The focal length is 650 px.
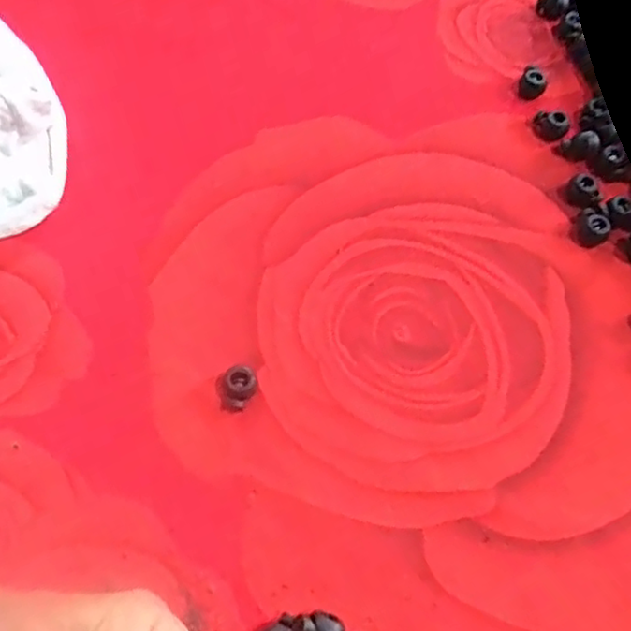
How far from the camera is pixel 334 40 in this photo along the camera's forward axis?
1.260 ft

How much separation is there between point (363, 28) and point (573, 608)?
0.327 metres

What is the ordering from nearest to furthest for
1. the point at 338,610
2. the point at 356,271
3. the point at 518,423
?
the point at 338,610, the point at 518,423, the point at 356,271

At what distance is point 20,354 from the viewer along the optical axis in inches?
11.46

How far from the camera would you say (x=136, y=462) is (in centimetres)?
27.5

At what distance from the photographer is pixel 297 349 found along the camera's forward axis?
0.990ft

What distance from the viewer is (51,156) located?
0.324 m

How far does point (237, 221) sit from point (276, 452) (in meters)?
0.120

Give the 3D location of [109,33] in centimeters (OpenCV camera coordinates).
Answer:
(-12.3, -16.8, 38.6)

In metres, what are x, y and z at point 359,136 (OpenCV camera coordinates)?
(0.024, -0.098, 0.356)

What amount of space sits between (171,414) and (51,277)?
3.62 inches

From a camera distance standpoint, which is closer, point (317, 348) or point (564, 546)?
point (564, 546)

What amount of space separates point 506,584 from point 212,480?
0.416ft

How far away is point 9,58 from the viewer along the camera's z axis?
0.315 metres

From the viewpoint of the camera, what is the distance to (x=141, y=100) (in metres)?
0.364

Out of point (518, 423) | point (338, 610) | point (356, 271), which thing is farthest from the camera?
point (356, 271)

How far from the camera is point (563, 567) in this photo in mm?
263

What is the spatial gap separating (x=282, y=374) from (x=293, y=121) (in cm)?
14.8

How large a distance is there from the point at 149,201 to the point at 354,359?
0.435 ft

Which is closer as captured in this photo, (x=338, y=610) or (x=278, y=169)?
(x=338, y=610)

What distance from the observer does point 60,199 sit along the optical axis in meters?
0.327

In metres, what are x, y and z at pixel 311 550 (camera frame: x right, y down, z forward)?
(-0.002, 0.096, 0.265)

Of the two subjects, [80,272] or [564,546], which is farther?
[80,272]
